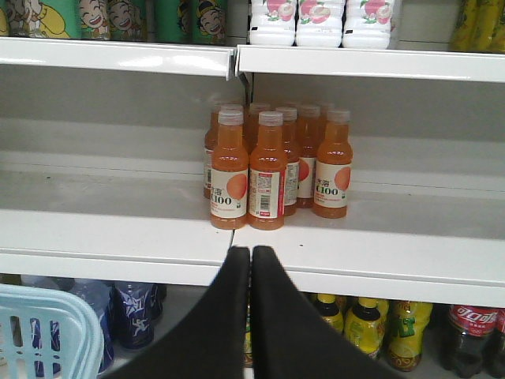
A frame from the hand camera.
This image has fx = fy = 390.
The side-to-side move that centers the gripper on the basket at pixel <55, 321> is 165 mm left.
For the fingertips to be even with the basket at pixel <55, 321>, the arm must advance 171 mm.
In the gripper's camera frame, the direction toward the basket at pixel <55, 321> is down.
